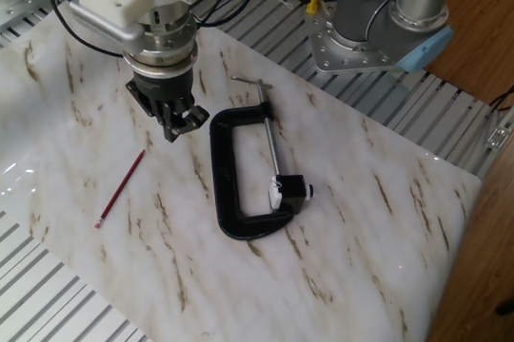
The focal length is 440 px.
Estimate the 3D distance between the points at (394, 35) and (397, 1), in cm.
6.5
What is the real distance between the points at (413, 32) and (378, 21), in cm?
9.1
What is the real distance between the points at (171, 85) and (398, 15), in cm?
50.6
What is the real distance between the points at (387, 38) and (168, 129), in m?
0.498
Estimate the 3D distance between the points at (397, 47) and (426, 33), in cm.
6.5
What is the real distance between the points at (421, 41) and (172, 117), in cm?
51.7
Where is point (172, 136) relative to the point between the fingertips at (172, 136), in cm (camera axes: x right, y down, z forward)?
0.4, 0.1, -1.7
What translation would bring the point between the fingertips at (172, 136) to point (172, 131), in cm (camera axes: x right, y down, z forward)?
0.6, -0.5, -2.7
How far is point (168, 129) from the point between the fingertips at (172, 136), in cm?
3.4
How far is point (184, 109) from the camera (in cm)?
58.9
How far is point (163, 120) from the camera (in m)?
0.638
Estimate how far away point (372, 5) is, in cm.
89.9
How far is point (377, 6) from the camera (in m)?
0.894
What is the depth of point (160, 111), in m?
0.621
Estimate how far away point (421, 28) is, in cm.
82.3
